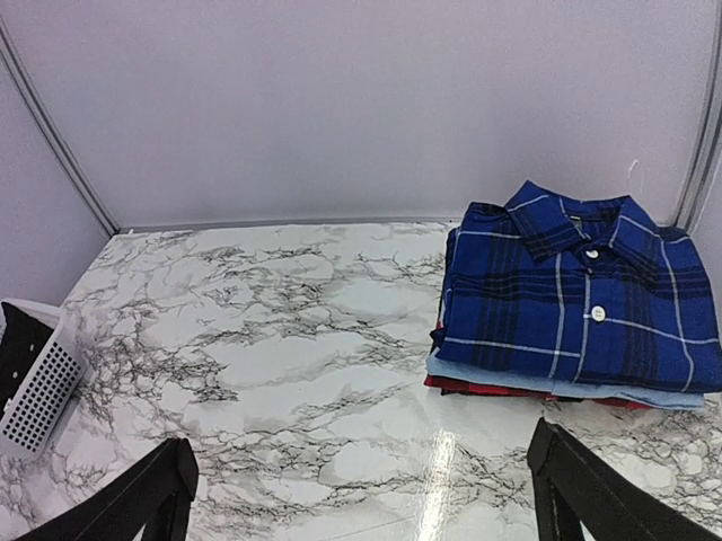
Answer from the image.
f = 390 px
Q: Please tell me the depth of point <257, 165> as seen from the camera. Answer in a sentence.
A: From the viewpoint of this photo, point <257, 165> is 61.8 centimetres away.
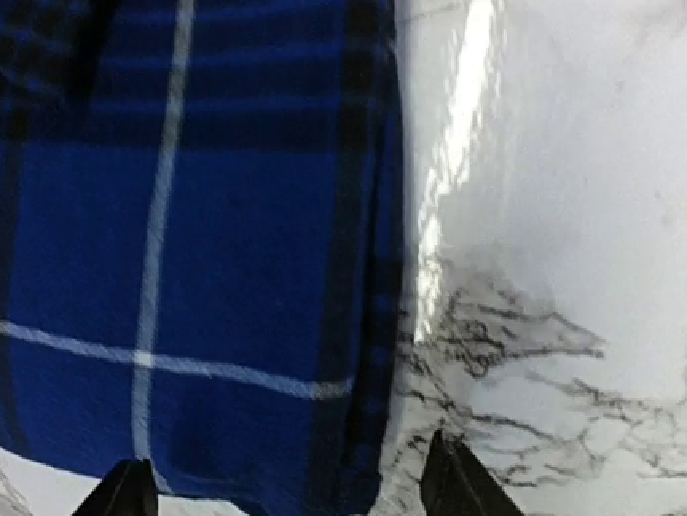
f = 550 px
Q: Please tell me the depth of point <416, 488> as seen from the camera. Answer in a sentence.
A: From the viewpoint of this photo, point <416, 488> is 13.0 centimetres away.
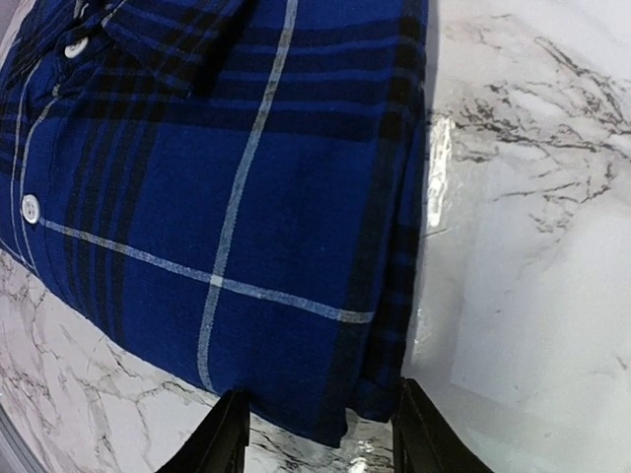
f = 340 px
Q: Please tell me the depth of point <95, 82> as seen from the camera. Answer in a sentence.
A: From the viewpoint of this photo, point <95, 82> is 10.3 centimetres away.
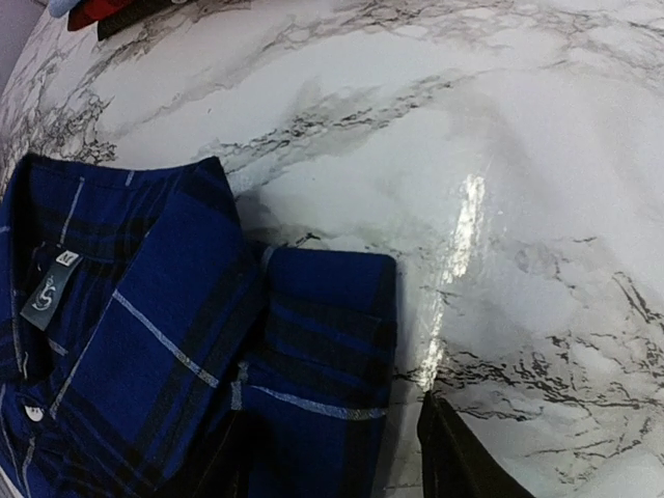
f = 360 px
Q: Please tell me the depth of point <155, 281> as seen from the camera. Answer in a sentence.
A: From the viewpoint of this photo, point <155, 281> is 10.0 centimetres away.
